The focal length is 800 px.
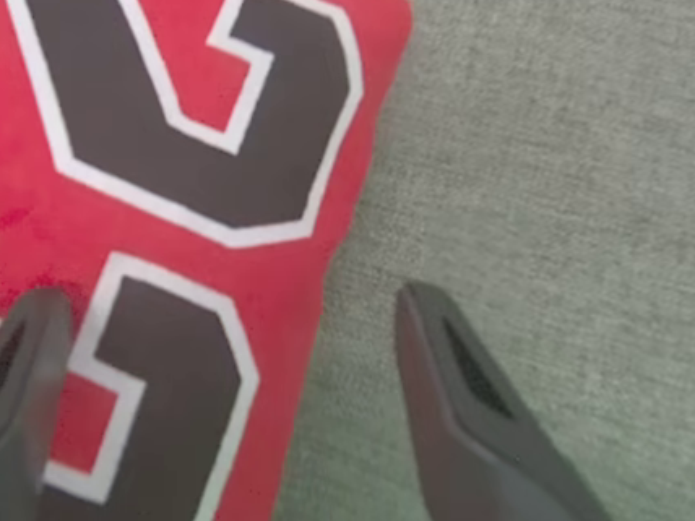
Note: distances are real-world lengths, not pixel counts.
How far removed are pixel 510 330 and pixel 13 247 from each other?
84 millimetres

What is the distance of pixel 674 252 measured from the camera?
0.147 metres

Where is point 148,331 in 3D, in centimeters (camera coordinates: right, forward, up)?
(-2.5, 10.1, -0.9)

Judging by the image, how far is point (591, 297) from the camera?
14.5cm

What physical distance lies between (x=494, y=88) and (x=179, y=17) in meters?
0.068

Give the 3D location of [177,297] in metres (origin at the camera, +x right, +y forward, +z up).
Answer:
(-0.022, 0.102, -0.005)

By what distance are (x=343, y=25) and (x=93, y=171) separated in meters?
0.043

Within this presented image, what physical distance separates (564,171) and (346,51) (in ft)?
0.173

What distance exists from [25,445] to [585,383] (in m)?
0.094

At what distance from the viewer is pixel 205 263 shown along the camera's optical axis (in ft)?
0.340

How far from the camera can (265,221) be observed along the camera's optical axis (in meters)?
0.108

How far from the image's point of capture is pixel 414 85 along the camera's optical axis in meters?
0.154

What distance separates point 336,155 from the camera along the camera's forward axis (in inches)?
4.52

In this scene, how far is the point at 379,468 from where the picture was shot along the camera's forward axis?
138 millimetres

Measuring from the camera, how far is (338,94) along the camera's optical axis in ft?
0.378

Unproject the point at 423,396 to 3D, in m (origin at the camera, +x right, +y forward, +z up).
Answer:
(0.008, 0.094, -0.015)

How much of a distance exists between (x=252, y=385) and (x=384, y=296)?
43 millimetres

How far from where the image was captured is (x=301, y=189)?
111 mm
